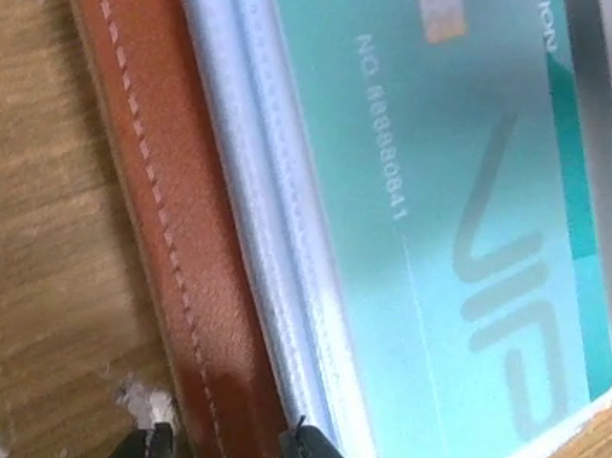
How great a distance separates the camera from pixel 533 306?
119mm

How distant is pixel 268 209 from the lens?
90mm

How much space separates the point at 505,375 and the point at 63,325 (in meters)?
0.072

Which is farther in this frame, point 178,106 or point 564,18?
point 564,18

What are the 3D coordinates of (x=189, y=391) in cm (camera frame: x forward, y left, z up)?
(9.4, 1.6, -2.3)

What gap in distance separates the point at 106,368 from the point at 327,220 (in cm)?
3.7

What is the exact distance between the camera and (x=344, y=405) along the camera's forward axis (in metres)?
0.100

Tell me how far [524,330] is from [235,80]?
6.6 cm

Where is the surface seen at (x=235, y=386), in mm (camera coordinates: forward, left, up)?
(96, 10, -22)

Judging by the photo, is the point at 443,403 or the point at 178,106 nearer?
the point at 178,106

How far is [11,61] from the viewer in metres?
0.081

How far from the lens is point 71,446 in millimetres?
89

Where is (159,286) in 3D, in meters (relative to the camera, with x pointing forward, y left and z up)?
(0.089, 0.020, -0.008)

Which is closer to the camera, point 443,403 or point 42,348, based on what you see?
point 42,348

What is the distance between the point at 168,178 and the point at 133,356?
2.6 centimetres

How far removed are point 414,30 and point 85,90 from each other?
0.047 m

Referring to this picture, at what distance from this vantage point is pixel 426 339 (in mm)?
107

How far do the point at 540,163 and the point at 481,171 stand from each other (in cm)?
1.3

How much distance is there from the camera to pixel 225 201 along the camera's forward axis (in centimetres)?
9.1

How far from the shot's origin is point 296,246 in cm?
9.3

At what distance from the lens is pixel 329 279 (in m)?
0.096
